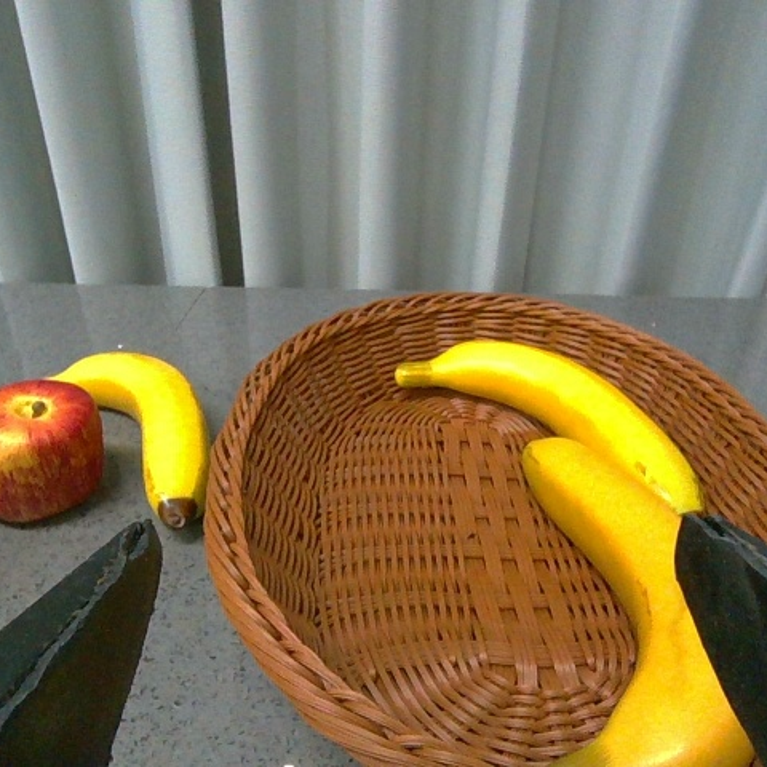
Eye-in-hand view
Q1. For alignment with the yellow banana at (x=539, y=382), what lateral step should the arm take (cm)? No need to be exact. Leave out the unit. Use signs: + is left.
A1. -11

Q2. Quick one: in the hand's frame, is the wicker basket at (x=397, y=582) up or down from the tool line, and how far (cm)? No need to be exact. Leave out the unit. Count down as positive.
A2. 15

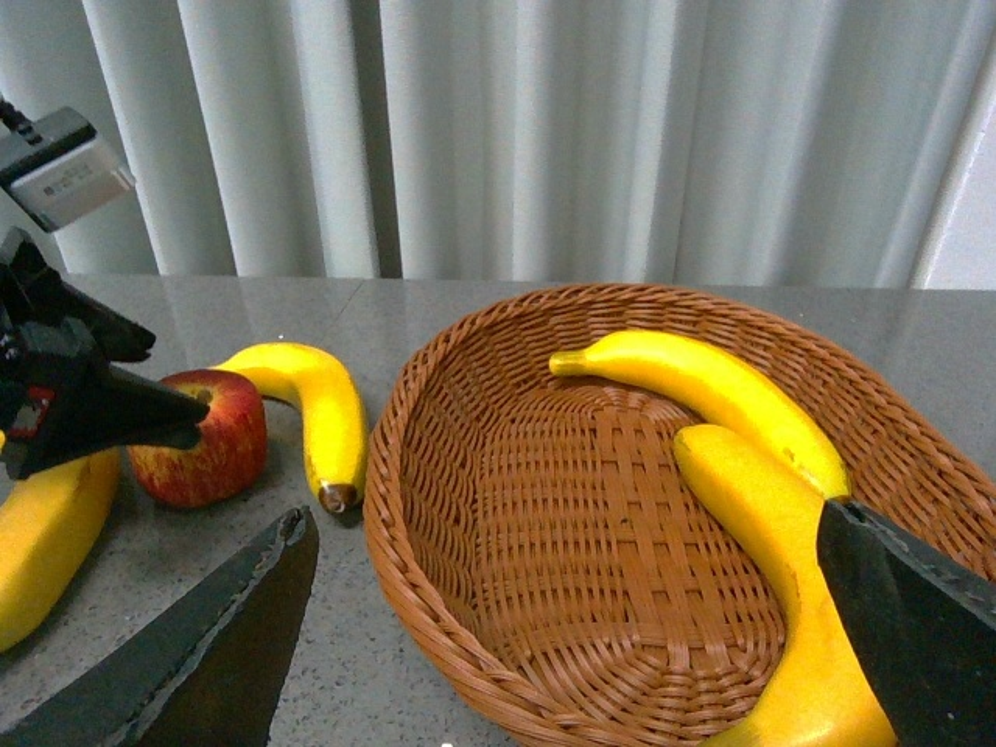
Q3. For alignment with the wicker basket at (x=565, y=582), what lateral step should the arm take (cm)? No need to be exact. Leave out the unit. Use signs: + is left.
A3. -2

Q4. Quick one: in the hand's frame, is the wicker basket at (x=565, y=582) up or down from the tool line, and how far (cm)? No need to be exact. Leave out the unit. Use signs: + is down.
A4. 15

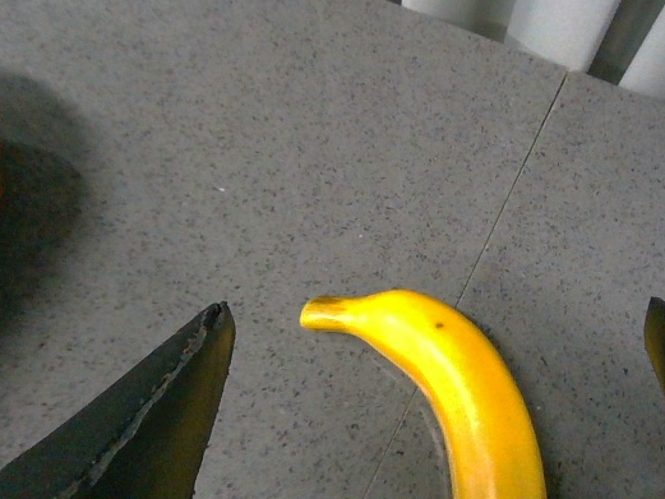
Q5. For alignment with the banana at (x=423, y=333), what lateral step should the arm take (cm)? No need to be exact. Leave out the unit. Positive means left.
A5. -1

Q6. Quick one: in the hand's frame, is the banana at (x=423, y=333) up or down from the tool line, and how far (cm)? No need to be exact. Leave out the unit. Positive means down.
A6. 10

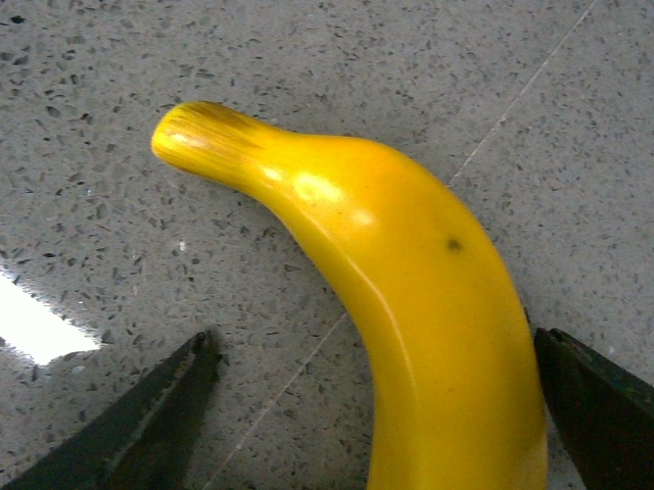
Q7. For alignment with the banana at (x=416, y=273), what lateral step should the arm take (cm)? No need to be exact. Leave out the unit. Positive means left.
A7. -1

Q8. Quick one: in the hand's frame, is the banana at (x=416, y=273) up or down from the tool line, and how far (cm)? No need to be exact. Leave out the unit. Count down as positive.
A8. -2

